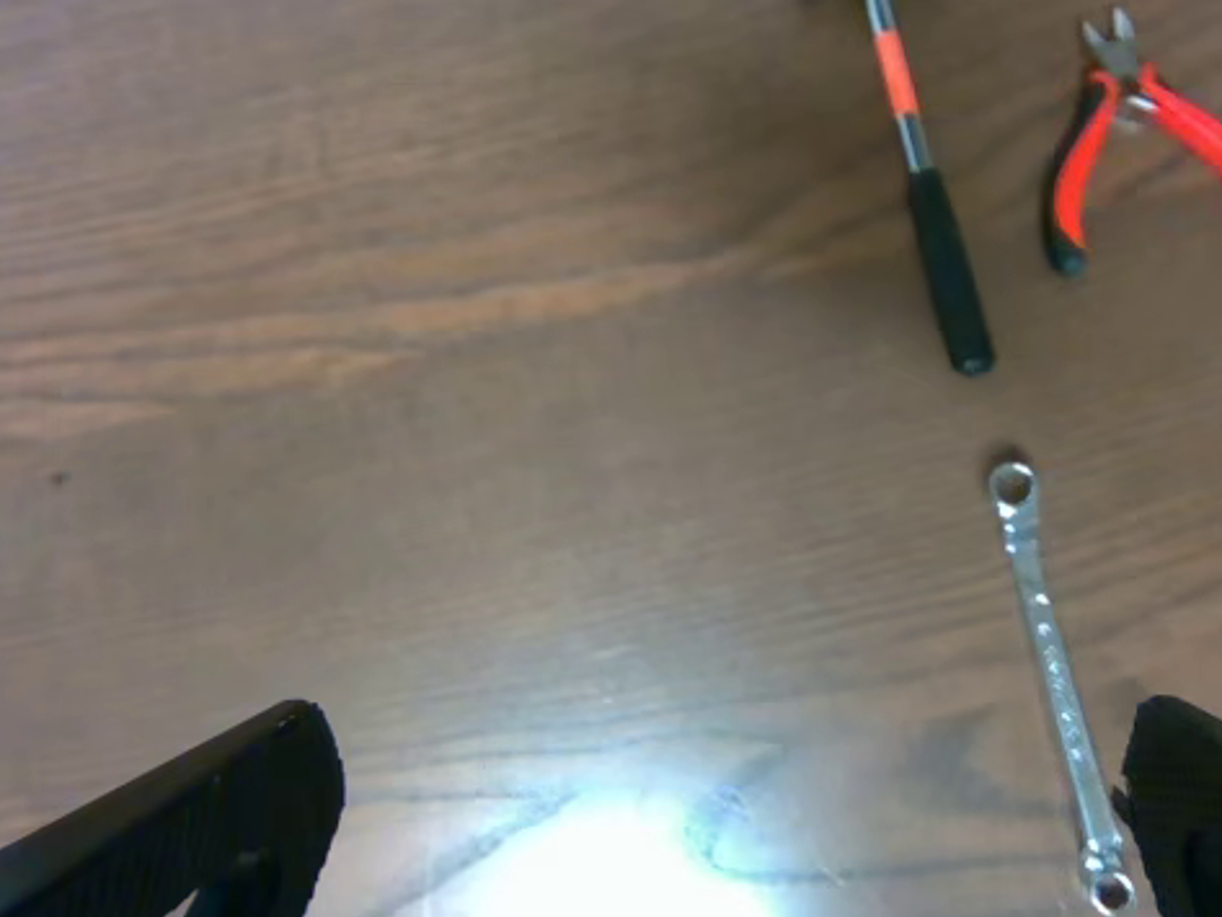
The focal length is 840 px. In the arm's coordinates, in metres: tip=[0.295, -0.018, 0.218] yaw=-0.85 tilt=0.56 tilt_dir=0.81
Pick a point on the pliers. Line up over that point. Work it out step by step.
Pliers: pixel (1127, 78)
Spot straight below the gripper: (752, 632)
Gap right in the picture ≈ 0.148 m
Gap up in the picture ≈ 0.214 m
Picture right, in the arm's axes = (cos(yaw), sin(yaw)) = (cos(-0.85), sin(-0.85)) = (0.660, -0.751)
Picture up, in the arm's axes = (-sin(yaw), cos(yaw)) = (0.751, 0.660)
Move = gap right * picture right + gap up * picture up = 0.148 * (0.660, -0.751) + 0.214 * (0.751, 0.660) = (0.258, 0.030) m
Goal = tip + move = (0.295, -0.018) + (0.258, 0.030) = (0.553, 0.012) m
Distance to move = sqrt(0.258^2 + 0.030^2) = 0.260 m
Lined up already (within 0.02 m)? 0.260 >= 0.02, so no
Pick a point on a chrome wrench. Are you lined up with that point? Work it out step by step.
Chrome wrench: pixel (1014, 486)
Spot straight below the gripper: (752, 632)
Gap right in the picture ≈ 0.101 m
Gap up in the picture ≈ 0.055 m
Picture right, in the arm's axes = (cos(yaw), sin(yaw)) = (cos(-0.85), sin(-0.85)) = (0.660, -0.751)
Picture up, in the arm's axes = (-sin(yaw), cos(yaw)) = (0.751, 0.660)
Move = gap right * picture right + gap up * picture up = 0.101 * (0.660, -0.751) + 0.055 * (0.751, 0.660) = (0.108, -0.040) m
Goal = tip + move = (0.295, -0.018) + (0.108, -0.040) = (0.403, -0.058) m
Distance to move = sqrt(0.108^2 + (-0.040)^2) = 0.115 m
Lined up (within 0.02 m)? 0.115 >= 0.02, so no
